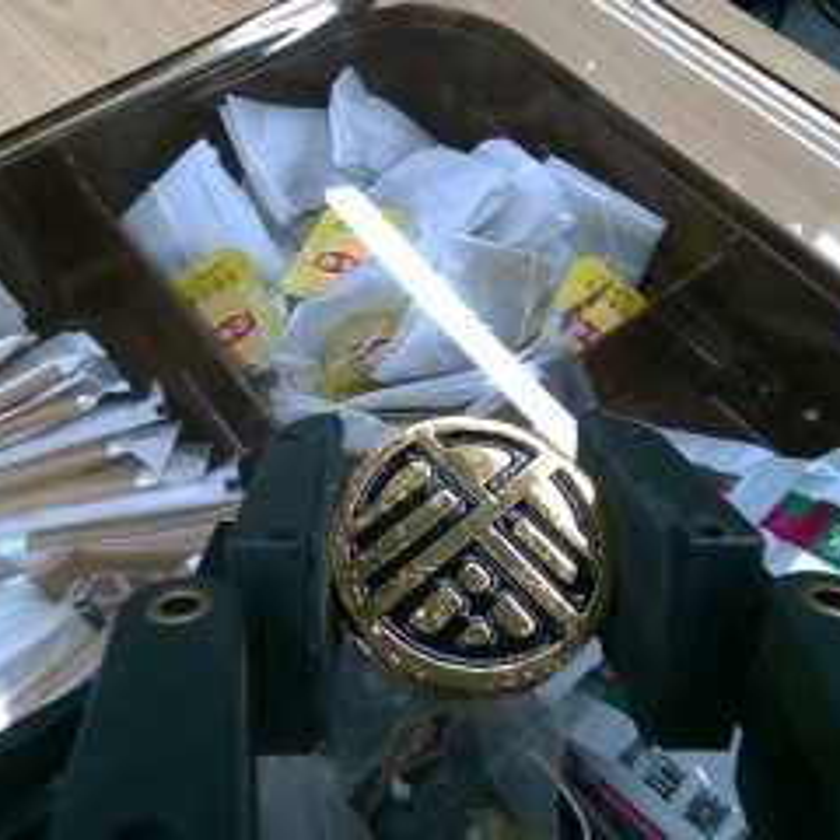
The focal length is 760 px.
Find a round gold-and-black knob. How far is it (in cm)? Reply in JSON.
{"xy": [470, 554], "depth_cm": 8.4}
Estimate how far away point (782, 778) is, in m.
0.065
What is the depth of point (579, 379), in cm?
18.9
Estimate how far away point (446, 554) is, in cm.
8.4
